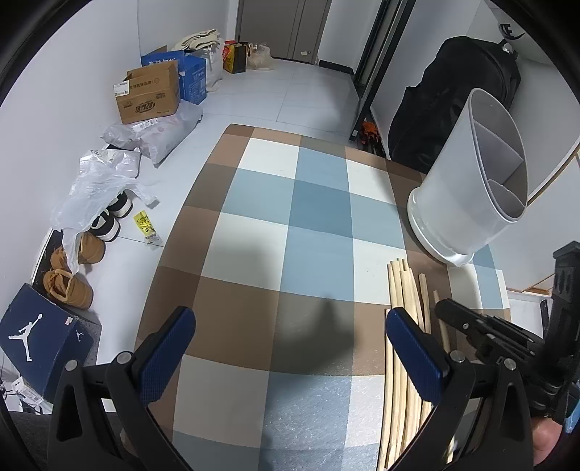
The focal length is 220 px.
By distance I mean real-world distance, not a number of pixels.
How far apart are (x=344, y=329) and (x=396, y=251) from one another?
10.3cm

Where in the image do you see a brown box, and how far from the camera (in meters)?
[148, 94], 0.606 meters

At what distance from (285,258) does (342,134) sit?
42.51 inches

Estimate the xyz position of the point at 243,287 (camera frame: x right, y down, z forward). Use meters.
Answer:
(-0.036, 0.031, 0.168)

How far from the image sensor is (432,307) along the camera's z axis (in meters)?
0.19

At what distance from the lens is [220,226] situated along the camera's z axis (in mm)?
190

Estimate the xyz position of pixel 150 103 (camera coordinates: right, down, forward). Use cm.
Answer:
(-57.2, -59.6, 64.3)

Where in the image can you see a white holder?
(467, 188)

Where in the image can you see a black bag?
(456,101)

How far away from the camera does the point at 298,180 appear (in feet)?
0.77

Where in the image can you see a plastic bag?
(94,188)

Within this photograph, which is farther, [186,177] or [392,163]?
[186,177]

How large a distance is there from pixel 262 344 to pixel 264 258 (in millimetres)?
69

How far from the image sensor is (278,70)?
146.0 centimetres

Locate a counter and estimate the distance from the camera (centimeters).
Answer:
(253, 225), 19.7 centimeters

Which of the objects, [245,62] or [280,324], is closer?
[280,324]

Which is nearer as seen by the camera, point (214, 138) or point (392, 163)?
point (392, 163)

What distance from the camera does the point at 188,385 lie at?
0.12m

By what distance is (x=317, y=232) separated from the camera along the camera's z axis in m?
0.21

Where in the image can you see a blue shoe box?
(39, 337)

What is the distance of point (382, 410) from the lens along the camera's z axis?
0.13 m

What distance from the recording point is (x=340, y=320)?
6.66 inches

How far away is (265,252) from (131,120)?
3.251ft
